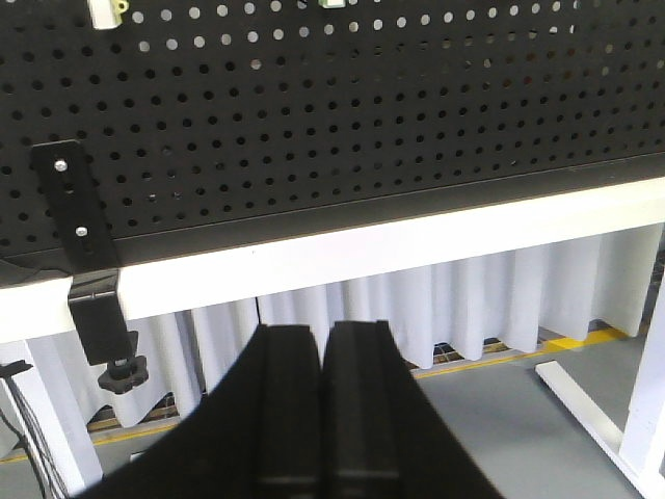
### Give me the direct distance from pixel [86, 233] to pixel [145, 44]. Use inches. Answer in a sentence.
The direct distance between pixel [86, 233] and pixel [145, 44] works out to 5.1 inches.

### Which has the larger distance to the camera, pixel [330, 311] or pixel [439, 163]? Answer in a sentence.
Of pixel [330, 311] and pixel [439, 163], the one with the larger depth is pixel [330, 311].

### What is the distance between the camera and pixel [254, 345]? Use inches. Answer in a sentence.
The distance between the lens and pixel [254, 345] is 4.1 inches.

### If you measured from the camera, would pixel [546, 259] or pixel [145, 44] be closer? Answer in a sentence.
Between pixel [546, 259] and pixel [145, 44], the one more in the foreground is pixel [145, 44].

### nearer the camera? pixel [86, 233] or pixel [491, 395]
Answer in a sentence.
Depth-wise, of pixel [86, 233] and pixel [491, 395], the nearer is pixel [86, 233].

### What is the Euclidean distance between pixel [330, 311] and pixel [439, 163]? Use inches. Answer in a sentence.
The 3D distance between pixel [330, 311] and pixel [439, 163] comes to 36.6 inches.

